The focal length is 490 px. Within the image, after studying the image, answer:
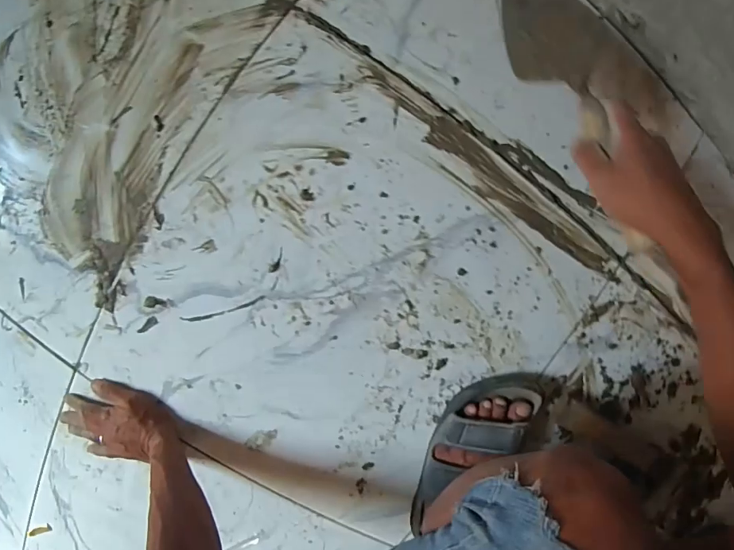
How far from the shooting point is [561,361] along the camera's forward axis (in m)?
0.59

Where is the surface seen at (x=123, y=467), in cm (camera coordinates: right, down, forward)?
(-34.5, 25.5, 57.7)

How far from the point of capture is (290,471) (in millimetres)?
588

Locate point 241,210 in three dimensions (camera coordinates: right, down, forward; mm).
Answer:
(-138, -71, 523)

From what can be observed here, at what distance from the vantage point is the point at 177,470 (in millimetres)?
474

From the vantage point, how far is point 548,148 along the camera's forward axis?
52.9cm

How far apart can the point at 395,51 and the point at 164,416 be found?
49.8 cm

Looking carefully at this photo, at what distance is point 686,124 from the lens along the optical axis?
1.741 ft

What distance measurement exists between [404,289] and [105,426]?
1.324ft

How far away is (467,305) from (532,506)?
1.163 feet

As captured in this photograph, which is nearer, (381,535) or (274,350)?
(274,350)

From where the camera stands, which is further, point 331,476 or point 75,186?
point 331,476

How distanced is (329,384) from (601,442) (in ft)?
1.28

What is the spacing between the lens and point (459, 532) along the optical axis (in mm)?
258

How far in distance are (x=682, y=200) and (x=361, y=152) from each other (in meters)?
0.33

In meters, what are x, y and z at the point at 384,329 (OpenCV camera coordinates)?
(0.019, 0.062, 0.559)

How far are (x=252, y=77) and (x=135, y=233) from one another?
0.22 m

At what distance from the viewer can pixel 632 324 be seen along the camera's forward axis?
586 mm

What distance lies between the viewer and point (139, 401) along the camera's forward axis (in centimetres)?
53.0

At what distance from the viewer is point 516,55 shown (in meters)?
0.38
